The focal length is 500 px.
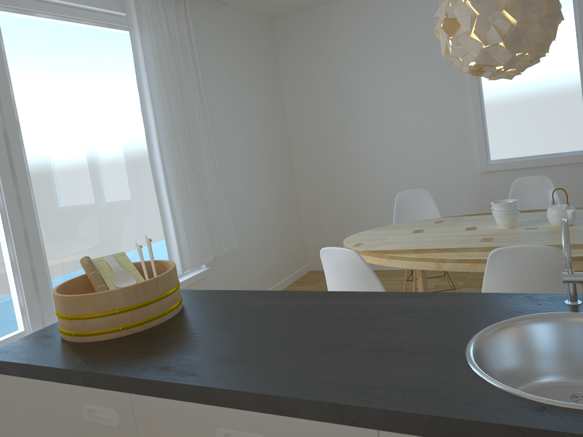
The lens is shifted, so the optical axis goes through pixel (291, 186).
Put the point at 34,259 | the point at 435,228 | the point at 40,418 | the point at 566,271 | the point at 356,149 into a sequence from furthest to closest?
the point at 356,149
the point at 435,228
the point at 34,259
the point at 40,418
the point at 566,271

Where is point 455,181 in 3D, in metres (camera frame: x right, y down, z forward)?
(1.51, -0.05, 4.64)

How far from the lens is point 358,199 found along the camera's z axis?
16.8ft

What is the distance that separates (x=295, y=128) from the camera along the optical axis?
17.5ft

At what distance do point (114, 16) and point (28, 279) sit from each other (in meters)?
1.83

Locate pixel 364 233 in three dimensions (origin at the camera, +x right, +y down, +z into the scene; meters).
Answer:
(0.50, 0.32, 3.47)

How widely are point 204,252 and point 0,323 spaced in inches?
57.1

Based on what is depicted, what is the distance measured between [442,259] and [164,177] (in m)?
1.98

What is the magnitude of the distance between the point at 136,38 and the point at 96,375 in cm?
277

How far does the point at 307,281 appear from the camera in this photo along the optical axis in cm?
509

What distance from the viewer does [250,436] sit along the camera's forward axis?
101 cm

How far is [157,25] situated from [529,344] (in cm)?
330

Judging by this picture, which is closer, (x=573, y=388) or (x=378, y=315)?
(x=573, y=388)

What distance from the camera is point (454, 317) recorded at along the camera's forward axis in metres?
1.21

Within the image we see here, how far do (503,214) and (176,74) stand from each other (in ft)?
8.04

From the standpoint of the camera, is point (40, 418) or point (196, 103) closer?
point (40, 418)

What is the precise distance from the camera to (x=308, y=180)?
534 cm

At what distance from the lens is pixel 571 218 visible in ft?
9.07

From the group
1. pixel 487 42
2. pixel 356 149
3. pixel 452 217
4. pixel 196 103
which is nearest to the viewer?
pixel 487 42

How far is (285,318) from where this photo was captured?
54.2 inches

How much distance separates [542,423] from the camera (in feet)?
2.49

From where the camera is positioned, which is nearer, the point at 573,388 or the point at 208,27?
the point at 573,388

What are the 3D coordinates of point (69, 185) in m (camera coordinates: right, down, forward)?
(-1.35, -0.01, 3.06)
